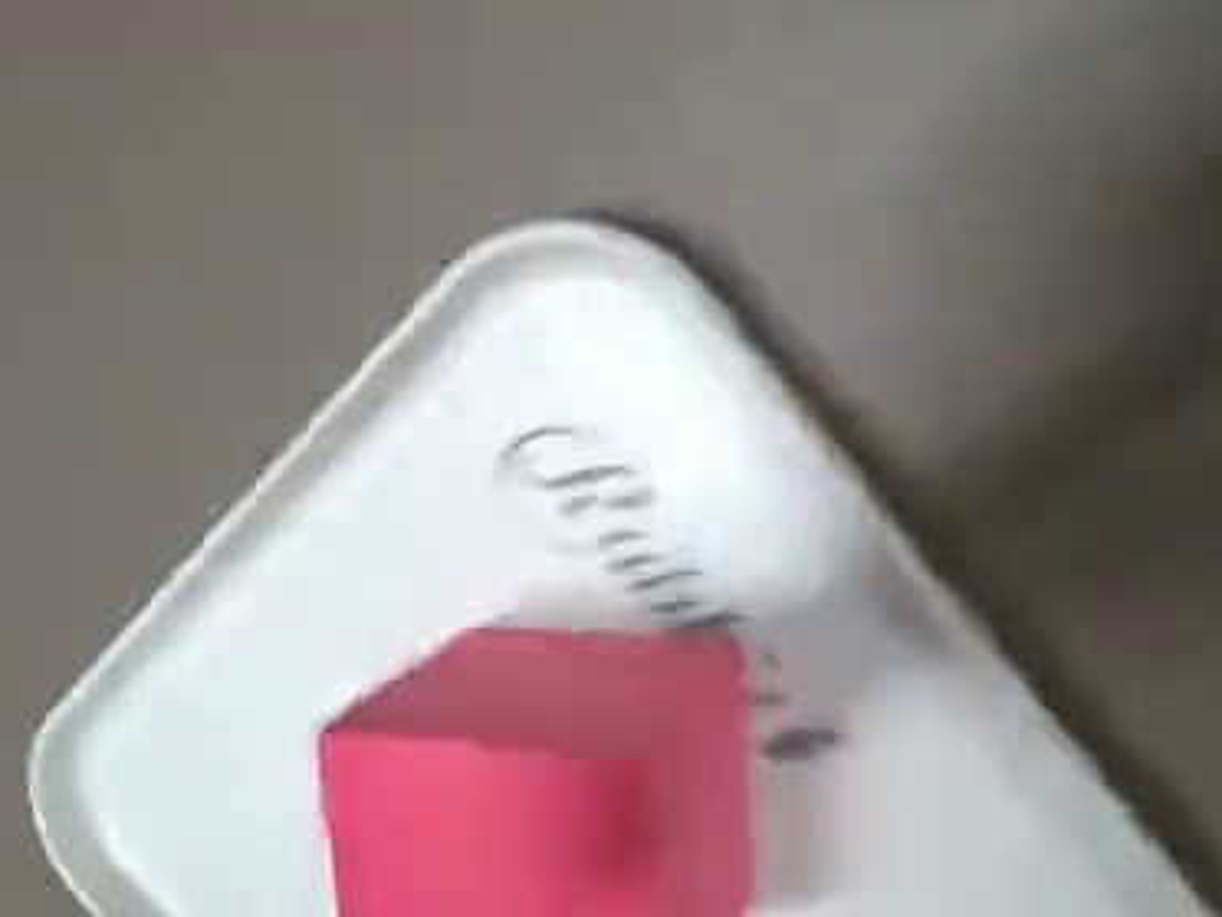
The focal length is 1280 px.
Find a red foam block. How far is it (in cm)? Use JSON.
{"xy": [533, 793], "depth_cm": 20.4}
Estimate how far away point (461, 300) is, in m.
0.241
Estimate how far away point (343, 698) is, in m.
0.281
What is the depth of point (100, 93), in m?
0.254
